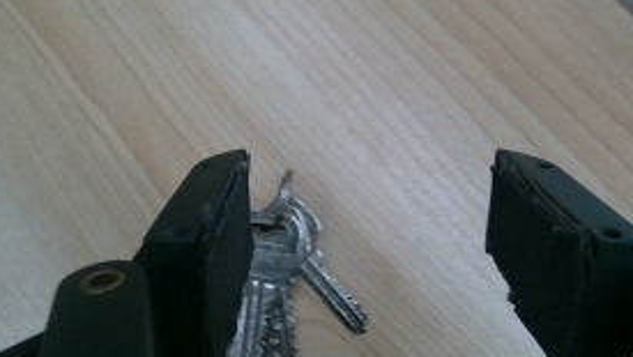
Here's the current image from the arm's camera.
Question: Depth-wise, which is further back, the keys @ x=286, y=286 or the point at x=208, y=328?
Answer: The farther one is the keys @ x=286, y=286.

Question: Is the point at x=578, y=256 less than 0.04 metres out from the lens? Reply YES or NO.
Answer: NO

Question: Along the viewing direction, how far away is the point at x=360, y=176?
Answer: Roughly 17.5 centimetres from the viewpoint.

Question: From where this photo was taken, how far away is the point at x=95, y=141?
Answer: 18.3 centimetres, roughly.

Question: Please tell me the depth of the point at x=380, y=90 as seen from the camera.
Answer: I'd say 18.3 centimetres.

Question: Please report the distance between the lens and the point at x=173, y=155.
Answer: Close to 18.0 centimetres.

